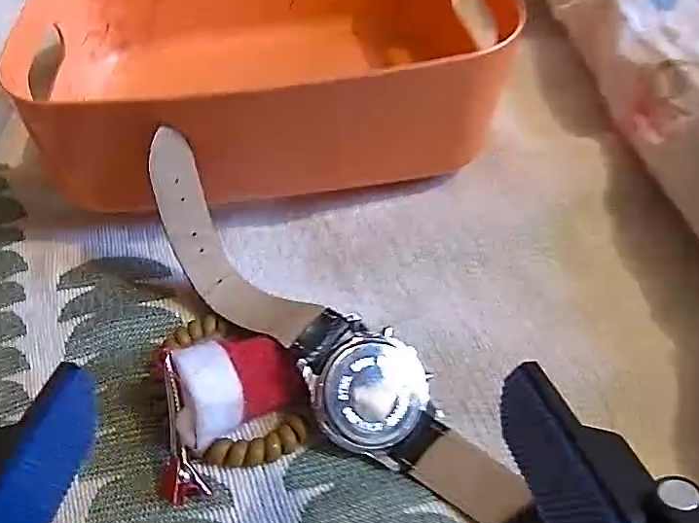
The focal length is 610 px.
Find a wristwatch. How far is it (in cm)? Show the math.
Position in the image: (367, 384)
Endpoints: (311, 406), (382, 330)
Span in the image = sqrt((382 - 311)**2 + (406 - 330)**2) = 104 px
Actual span ~ 3.3 cm
Depth = focal length * actual span / span in the image = 610 * 3.3 / 104 = 19.4 cm
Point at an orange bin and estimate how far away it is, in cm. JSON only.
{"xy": [313, 54], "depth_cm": 31.1}
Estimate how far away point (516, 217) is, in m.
0.227
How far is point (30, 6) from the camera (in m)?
0.239
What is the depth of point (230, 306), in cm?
20.5
